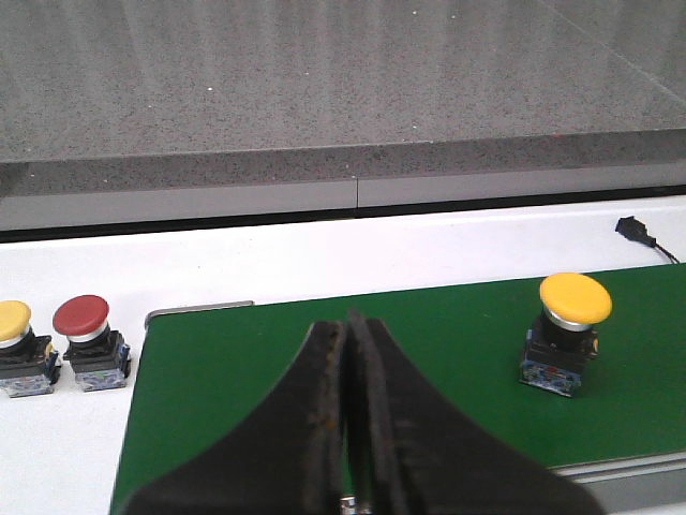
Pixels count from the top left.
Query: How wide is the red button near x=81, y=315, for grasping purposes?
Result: A gripper closing on the red button near x=81, y=315 needs an opening of about 1.5 in.
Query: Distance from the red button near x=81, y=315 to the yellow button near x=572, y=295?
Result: Taking depth into account, the yellow button near x=572, y=295 and the red button near x=81, y=315 are 13.2 in apart.
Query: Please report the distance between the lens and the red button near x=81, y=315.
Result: The red button near x=81, y=315 has a depth from the camera of 15.2 in.
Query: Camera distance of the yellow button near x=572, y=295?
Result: Relative to the camera, the yellow button near x=572, y=295 sits at a depth of 12.5 in.
